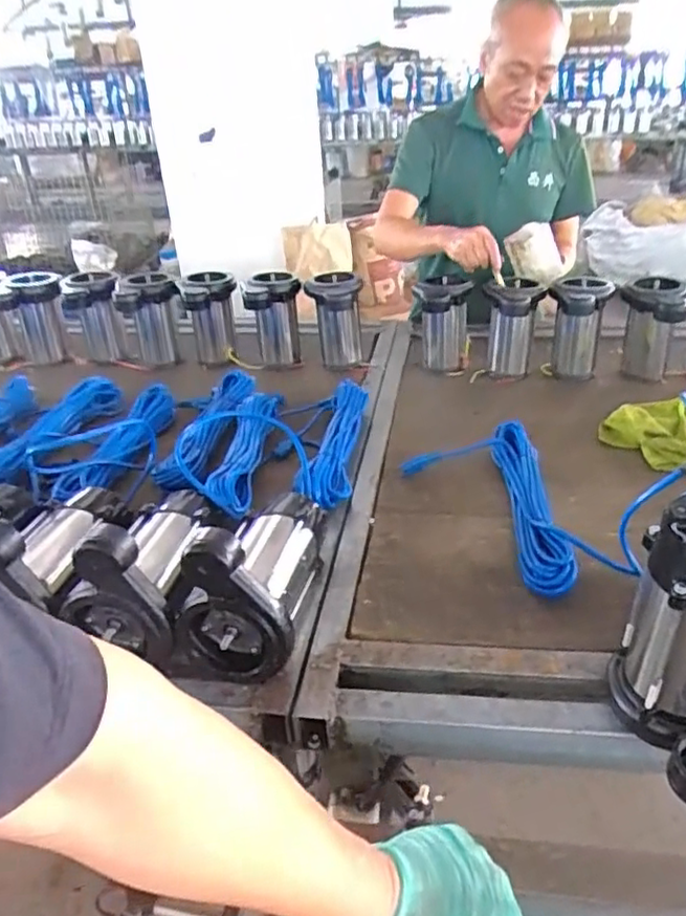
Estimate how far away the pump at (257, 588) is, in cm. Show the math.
Edges: (259, 513), (259, 683)
Real span: about 19.3 cm
Span in the image = 683 - 513 = 170 px
Focal length: about 650 px
Depth = focal length * real span / span in the image = 650 * 19.3 / 170 = 73.8 cm
